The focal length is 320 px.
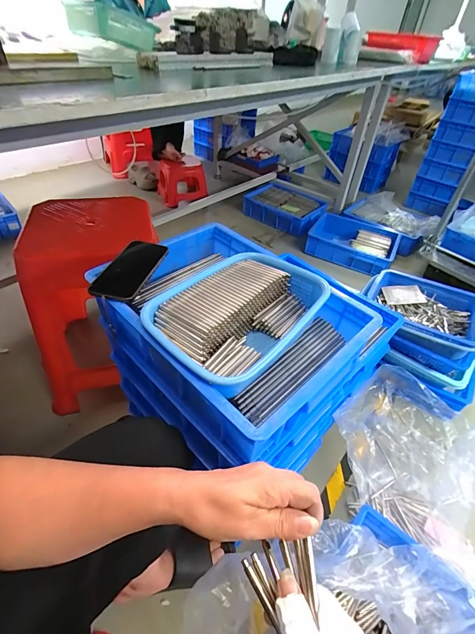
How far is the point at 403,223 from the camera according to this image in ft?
5.507

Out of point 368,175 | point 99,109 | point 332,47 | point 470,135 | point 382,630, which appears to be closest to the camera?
point 99,109

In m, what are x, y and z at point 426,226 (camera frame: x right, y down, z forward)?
(0.961, -0.458, 1.620)

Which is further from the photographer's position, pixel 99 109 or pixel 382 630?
pixel 382 630

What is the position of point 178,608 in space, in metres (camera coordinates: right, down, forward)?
(-0.114, 0.562, 0.617)

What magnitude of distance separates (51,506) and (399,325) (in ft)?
2.559

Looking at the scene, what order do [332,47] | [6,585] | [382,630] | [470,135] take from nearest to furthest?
1. [6,585]
2. [382,630]
3. [332,47]
4. [470,135]

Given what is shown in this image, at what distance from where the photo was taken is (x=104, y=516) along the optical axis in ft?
0.924

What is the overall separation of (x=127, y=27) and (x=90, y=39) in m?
0.150

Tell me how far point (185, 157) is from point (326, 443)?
1713mm

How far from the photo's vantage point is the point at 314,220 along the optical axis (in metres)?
1.714

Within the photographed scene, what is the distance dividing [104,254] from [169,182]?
4.625 ft

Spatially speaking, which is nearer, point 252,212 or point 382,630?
point 382,630

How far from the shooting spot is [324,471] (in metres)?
0.820

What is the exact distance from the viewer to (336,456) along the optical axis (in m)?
0.865

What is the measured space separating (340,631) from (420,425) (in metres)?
0.788

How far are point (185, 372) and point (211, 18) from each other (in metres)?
1.672

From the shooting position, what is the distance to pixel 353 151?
170.8 cm

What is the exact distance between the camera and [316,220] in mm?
1710

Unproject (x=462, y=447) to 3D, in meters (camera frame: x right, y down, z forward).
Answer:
(0.481, 0.278, 0.684)

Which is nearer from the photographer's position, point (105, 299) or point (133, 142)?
point (105, 299)

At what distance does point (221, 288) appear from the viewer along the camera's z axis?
1.808ft

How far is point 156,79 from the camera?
0.848 metres
